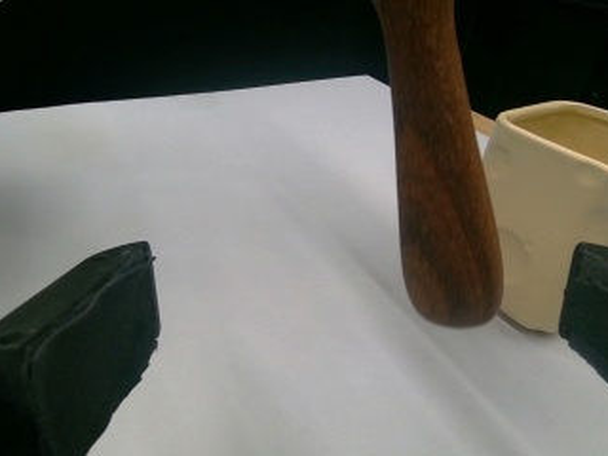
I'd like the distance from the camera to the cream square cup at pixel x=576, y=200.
0.183 m

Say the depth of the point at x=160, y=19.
0.736 m

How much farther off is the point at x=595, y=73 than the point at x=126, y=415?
1.238 m

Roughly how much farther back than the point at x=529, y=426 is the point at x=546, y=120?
0.051 m

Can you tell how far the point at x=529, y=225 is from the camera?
0.207 m

